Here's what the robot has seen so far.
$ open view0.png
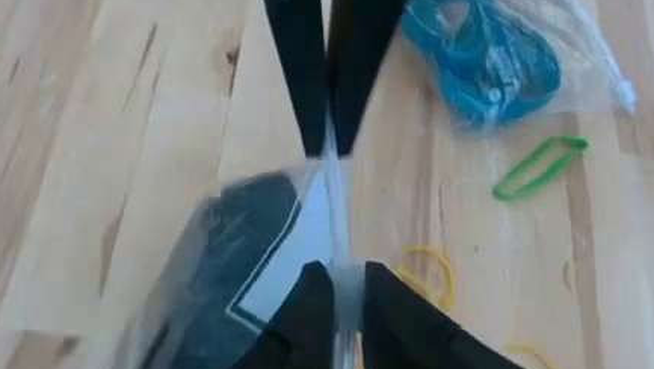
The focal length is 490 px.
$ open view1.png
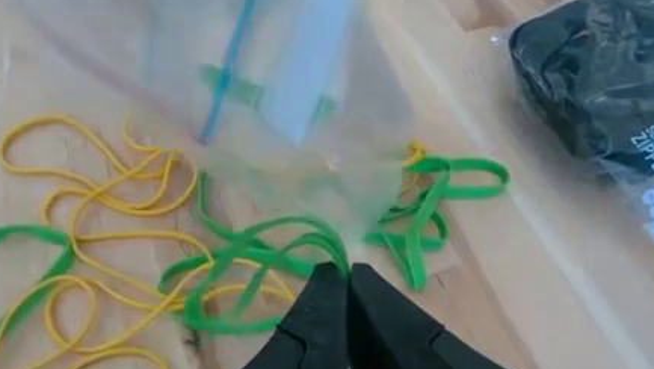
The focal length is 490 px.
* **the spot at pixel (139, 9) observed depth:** 11.5 in.
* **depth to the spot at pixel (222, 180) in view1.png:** 9.3 in.
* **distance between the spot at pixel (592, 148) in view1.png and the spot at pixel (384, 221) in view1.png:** 4.1 in.
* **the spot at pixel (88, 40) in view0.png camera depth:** 11.3 in.
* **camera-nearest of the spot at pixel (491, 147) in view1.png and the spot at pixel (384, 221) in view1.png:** The spot at pixel (384, 221) in view1.png.
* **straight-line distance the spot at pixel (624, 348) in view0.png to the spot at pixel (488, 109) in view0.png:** 6.3 in.
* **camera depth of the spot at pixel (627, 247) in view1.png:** 9.9 in.
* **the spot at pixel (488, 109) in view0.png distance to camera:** 11.6 in.
